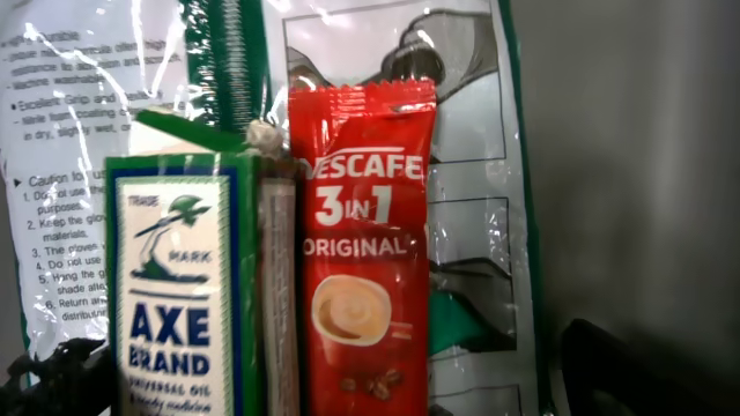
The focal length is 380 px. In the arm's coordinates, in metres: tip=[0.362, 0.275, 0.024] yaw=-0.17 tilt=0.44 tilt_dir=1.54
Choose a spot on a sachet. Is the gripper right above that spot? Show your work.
Sachet: at (364, 242)
Going straight down, the gripper lands at: (366, 341)
Error right in the image ≈ 0.000 m
Error up in the image ≈ 0.027 m
Image right, in the arm's axes = (cos(yaw), sin(yaw)) = (cos(-0.17), sin(-0.17)) = (0.986, -0.169)
Image up, in the arm's axes = (-sin(yaw), cos(yaw)) = (0.169, 0.986)
Move = error right × image right + error up × image up = 0.000 × (0.986, -0.169) + 0.027 × (0.169, 0.986) = (0.005, 0.027) m
Goal = tip + move = (0.362, 0.275) + (0.005, 0.027) = (0.367, 0.302) m
Distance to move = √(0.005² + 0.027²) = 0.027 m
Lined up (within 0.02 m)? 0.027 ≥ 0.02, so no
